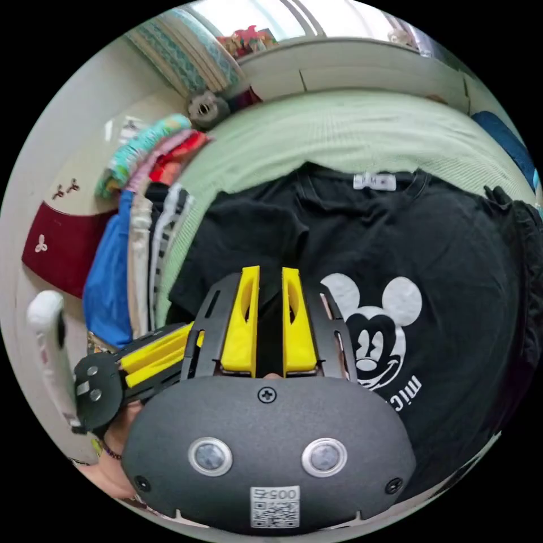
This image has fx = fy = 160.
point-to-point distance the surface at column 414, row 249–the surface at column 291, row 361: 6 inches
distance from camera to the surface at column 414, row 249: 5 inches
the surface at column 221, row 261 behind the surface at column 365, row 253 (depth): 2 inches
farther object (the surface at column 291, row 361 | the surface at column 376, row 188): the surface at column 376, row 188
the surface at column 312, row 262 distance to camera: 7 inches
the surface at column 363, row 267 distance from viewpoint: 6 inches
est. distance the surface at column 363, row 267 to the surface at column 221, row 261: 7 inches
